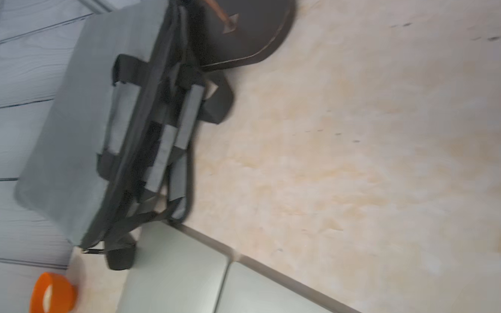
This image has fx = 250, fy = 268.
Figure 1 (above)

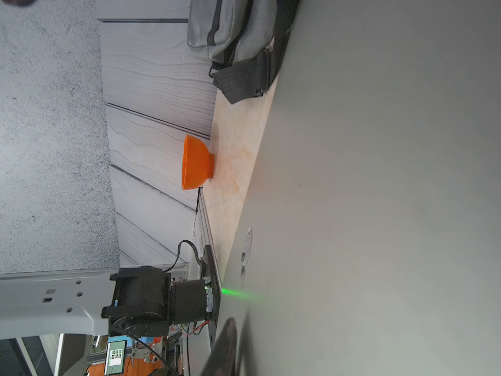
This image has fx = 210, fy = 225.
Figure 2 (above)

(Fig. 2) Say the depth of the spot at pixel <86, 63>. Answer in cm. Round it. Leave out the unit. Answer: 43
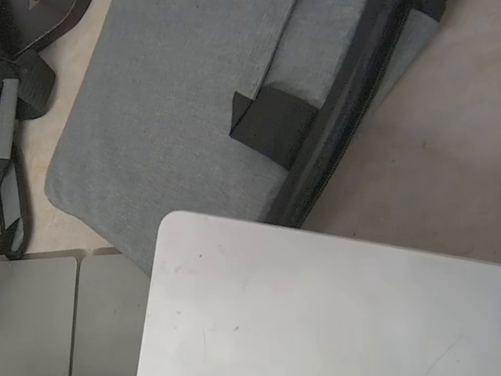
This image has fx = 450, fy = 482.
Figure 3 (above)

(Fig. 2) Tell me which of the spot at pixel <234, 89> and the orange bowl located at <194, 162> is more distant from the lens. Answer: orange bowl located at <194, 162>
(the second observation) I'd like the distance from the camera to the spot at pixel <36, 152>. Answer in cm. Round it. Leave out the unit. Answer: 47
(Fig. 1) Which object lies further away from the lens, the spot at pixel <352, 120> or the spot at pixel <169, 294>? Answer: spot at pixel <169, 294>
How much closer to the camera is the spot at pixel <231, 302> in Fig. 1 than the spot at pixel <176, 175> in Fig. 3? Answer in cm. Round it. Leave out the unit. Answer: 4
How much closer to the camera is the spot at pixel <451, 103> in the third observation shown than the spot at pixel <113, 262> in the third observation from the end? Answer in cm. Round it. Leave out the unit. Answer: 12
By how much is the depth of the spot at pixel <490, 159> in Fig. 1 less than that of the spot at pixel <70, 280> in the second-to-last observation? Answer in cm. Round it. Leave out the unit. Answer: 9
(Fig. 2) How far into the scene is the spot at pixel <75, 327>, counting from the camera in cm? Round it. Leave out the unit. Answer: 27
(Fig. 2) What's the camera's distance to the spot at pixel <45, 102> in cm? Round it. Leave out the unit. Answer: 44
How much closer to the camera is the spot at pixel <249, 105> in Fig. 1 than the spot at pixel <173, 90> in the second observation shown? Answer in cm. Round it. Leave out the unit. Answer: 10
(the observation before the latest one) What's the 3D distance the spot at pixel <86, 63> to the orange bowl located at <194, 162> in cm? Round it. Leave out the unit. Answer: 28
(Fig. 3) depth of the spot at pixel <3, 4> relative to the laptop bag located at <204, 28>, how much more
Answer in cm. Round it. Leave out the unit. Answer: 23
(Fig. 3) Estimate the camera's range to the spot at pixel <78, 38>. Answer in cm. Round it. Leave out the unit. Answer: 50
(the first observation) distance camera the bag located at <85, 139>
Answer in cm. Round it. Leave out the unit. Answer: 47
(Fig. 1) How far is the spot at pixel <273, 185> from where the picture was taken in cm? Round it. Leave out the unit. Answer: 32
